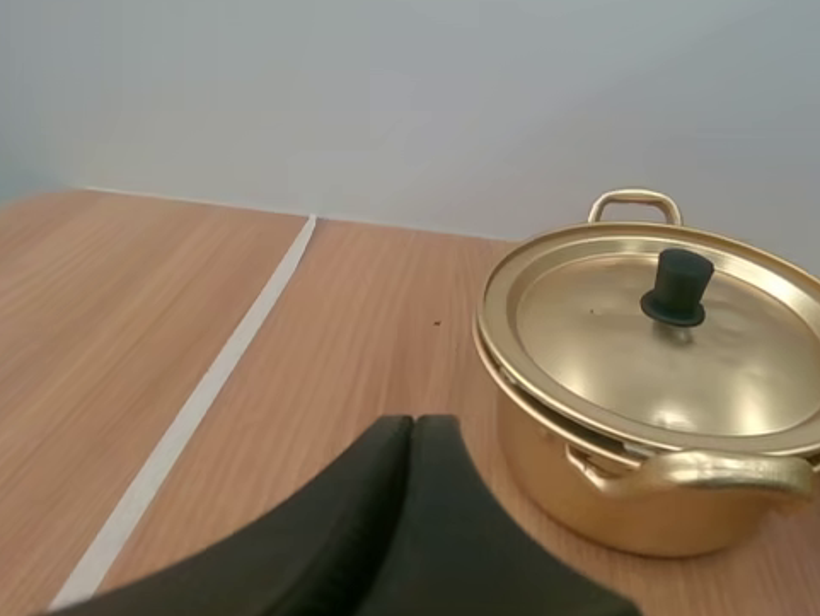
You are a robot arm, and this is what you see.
With the gripper camera fixed, should the black knob be shifted right or left to centre it horizontally?
left

Estimate the width of the black knob: is it above 4.3 cm? Write 1 for yes and 0 for no.
0

Starting from the pot near 675,398, which way in the image do you go to reach the black knob: up or down?
up

